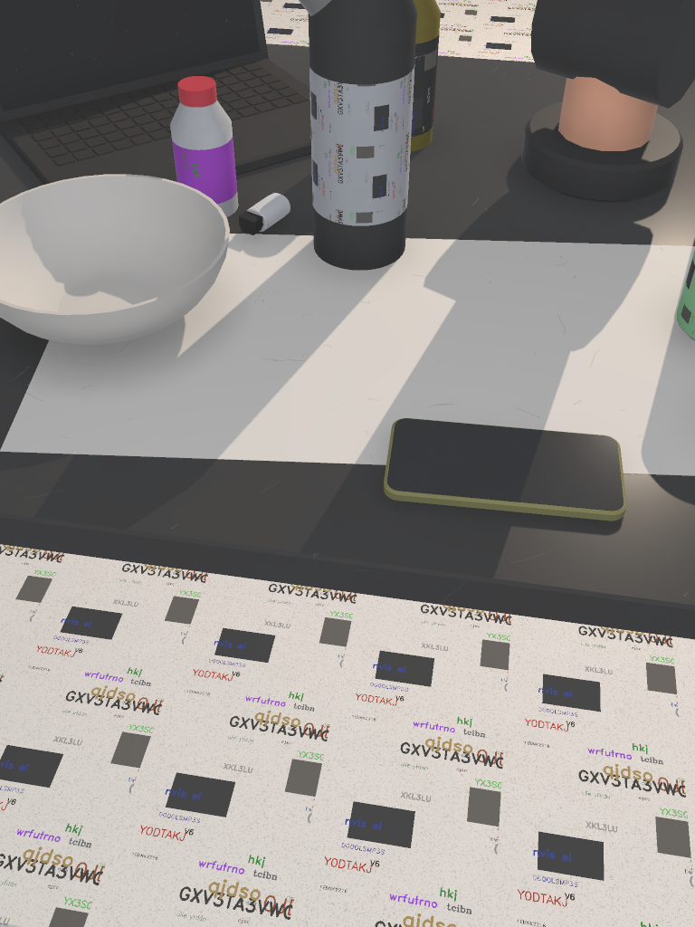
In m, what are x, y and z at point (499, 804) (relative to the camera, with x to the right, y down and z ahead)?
(0.199, 0.446, 1.266)

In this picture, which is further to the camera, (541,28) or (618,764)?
(618,764)

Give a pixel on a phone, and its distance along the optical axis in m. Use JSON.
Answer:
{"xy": [505, 469], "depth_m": 0.599}

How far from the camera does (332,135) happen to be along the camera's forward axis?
70.2cm

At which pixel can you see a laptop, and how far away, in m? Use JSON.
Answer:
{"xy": [126, 78], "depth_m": 0.983}

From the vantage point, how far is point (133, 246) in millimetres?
771

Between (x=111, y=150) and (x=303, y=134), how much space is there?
18.0 cm

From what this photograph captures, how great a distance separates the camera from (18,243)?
0.740 m

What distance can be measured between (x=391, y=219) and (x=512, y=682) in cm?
84.8

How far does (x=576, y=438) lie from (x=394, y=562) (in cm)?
15.4

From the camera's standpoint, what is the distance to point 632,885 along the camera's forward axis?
3.905 ft

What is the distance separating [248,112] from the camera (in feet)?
3.126

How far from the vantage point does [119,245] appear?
2.533 feet

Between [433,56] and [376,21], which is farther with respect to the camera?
[433,56]

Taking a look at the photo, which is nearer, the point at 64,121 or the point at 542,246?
the point at 542,246

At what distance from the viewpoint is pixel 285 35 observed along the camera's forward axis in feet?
10.437

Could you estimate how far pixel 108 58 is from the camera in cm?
96.5

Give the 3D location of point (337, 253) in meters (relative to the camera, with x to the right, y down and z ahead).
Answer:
(-0.008, -0.167, 0.768)

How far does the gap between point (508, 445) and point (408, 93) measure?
27.3 cm
